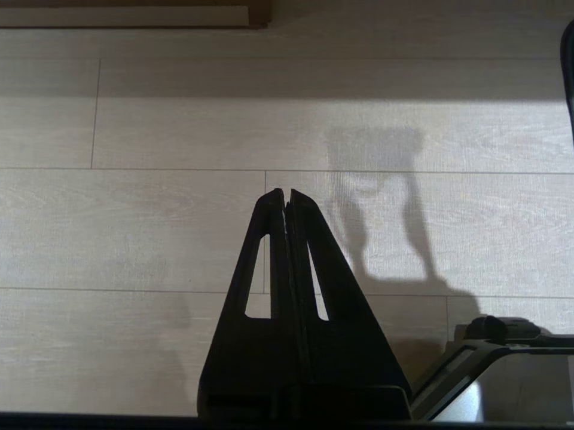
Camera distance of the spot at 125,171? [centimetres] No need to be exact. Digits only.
62
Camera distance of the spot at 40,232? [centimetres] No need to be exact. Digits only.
59
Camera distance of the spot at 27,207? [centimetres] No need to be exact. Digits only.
60
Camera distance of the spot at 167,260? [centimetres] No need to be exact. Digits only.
60
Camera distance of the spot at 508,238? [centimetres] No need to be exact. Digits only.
64
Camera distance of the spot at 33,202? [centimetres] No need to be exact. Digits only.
60
